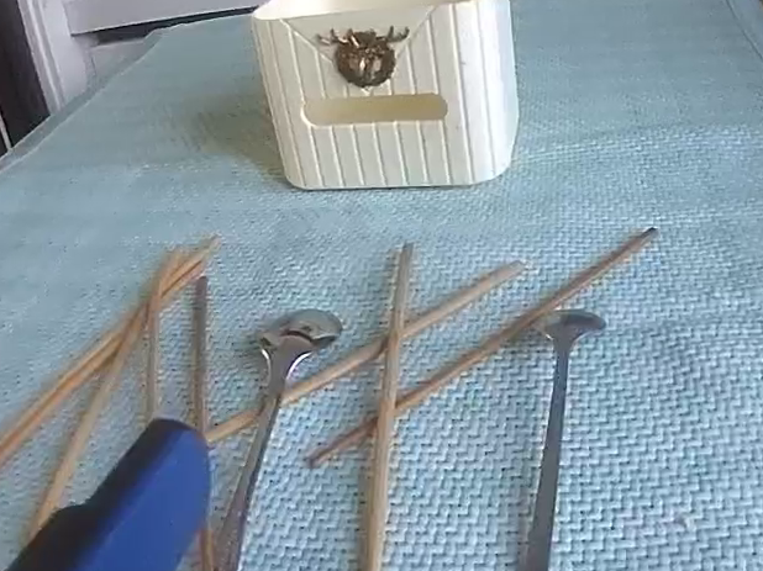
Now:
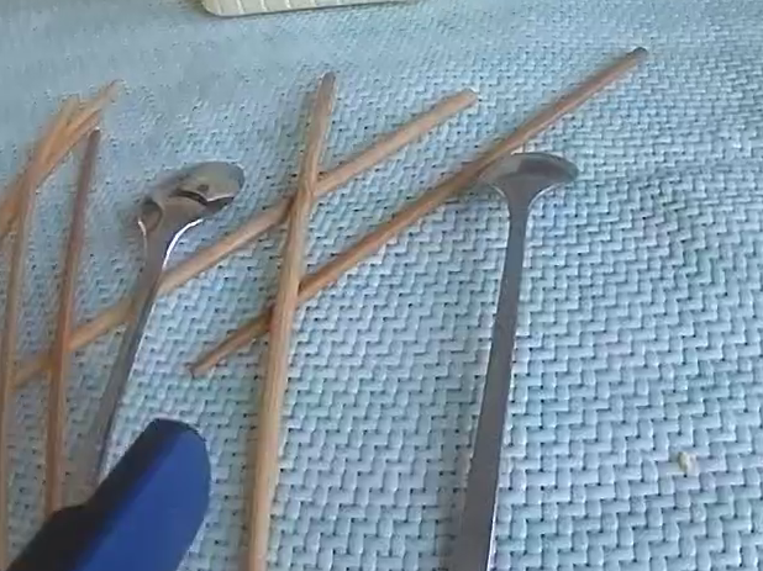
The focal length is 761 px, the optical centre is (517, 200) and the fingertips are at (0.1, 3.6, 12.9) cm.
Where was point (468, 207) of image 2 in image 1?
[521, 350]
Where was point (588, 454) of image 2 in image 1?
[615, 518]
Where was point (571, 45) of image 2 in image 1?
[597, 226]
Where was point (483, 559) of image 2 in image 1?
out of view
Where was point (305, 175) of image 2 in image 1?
[394, 323]
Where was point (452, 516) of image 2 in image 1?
[518, 560]
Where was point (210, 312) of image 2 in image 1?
[321, 422]
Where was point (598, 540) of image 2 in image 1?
out of view
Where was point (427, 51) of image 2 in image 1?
[482, 229]
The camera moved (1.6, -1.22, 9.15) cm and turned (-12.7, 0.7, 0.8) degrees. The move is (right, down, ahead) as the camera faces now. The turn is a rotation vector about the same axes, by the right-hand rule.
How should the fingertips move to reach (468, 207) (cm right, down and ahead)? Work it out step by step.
Match in image 1: (521, 350)
Lens distortion: small
Without the rotation = (521, 350) rotated by (12.7, -0.7, -0.8) degrees = (513, 179)
Disparity in x = 513 - 468 = 45 px
Pixels from centre = 513 - 517 = -4 px
Depth = (focal length * move right - pixels from centre * move ahead) / disparity = (761 * 1.6 - (-4) * 9.15) / 45 = (1217.6 - (-36.6)) / 45 = 1254.2 / 45 = 27.9 cm
Right of the camera = (x - centre x) * depth / focal length = (468 - 517) * 27.9 / 761 = -1.8 cm
Down from the camera = (y - centre y) * depth / focal length = (207 - 200) * 27.9 / 761 = 0.3 cm
Offset = (right, down, depth) - fingertips = (-1.8, 0.3, 27.9) - (0.1, 3.6, 12.9) = (-1.9, -3.3, 15.0) cm
Would the fingertips close on that exact spot? no
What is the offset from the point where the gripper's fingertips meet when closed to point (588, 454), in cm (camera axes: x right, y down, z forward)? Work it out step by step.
Match in image 1: (615, 518)
Lens distortion: too large to triangulate
Depth by eye ≈ 20.5 cm
Right of the camera ≈ 2.0 cm
Down from the camera ≈ 7.1 cm
Offset = (right, down, depth) - fingertips = (2.0, 7.1, 20.5) - (0.1, 3.6, 12.9) = (1.9, 3.5, 7.6) cm
Would the fingertips close on that exact spot? no
